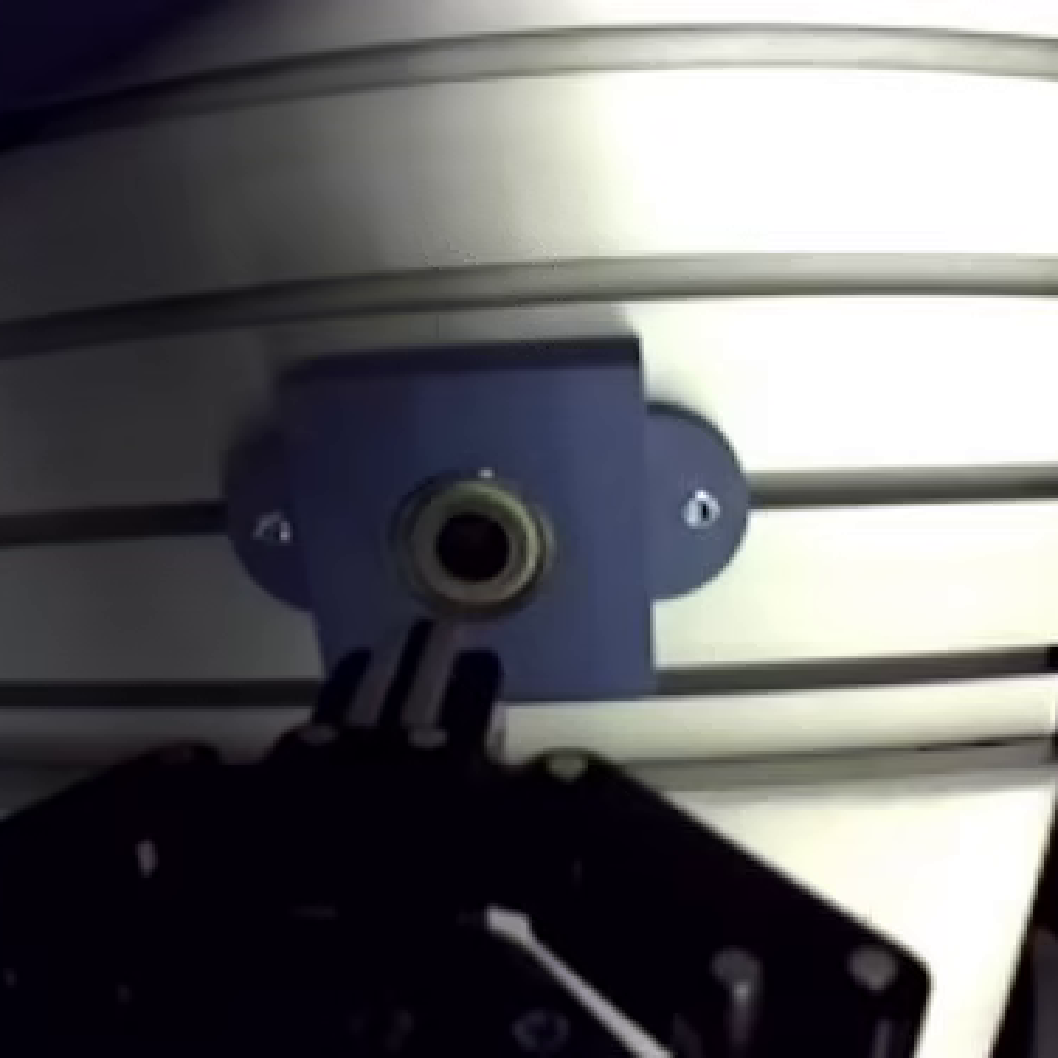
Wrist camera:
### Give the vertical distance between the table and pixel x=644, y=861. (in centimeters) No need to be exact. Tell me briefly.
Relative to the table, the height of pixel x=644, y=861 is 14 cm.

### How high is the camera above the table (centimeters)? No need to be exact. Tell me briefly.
The camera is 23 cm above the table.

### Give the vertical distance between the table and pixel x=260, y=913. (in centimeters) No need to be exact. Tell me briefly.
Pixel x=260, y=913 is 15 cm above the table.

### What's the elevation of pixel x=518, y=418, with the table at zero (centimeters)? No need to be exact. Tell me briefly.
Relative to the table, the height of pixel x=518, y=418 is 2 cm.

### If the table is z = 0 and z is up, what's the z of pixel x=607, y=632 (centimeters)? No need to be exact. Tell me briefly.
Measured up from the table, pixel x=607, y=632 is at 2 cm.

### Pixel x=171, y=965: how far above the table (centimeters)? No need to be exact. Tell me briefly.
Measured up from the table, pixel x=171, y=965 is at 16 cm.

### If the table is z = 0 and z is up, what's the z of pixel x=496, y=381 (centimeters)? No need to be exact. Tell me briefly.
Pixel x=496, y=381 is 2 cm above the table.

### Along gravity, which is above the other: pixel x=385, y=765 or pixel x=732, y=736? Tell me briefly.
The one that's higher is pixel x=385, y=765.

